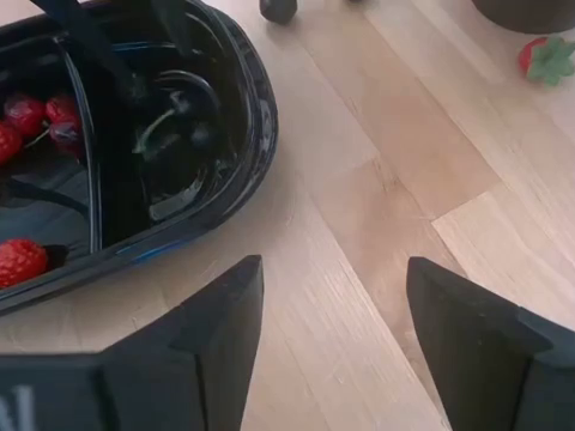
**Question:** Would swinging the camera left bring the tray seen at 101,180 closer to the middle of the image?
**Answer:** yes

**Question:** Would the test x < width / 2 evaluate to true for the tray seen at 101,180?
**Answer:** yes

